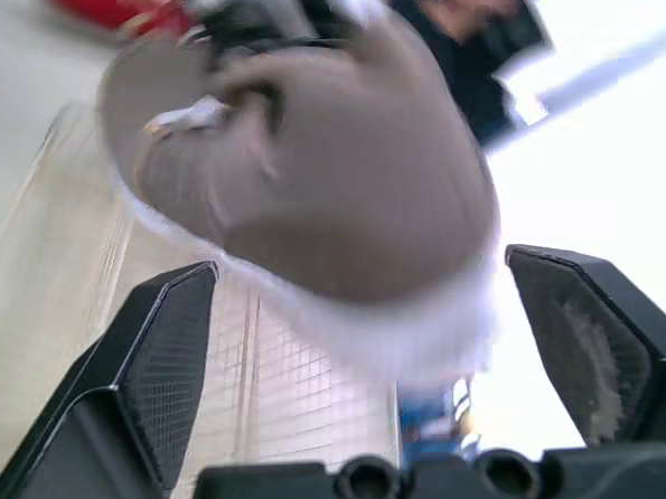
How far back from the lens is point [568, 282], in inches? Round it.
Estimated at 3 inches.
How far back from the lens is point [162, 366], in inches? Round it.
Estimated at 3 inches.
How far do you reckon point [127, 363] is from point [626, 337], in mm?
Straight line: 75 millimetres.
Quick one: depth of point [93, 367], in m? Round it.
0.06 metres, roughly.
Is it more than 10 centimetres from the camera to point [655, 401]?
No.
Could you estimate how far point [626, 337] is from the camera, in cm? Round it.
It's roughly 6 centimetres from the lens.
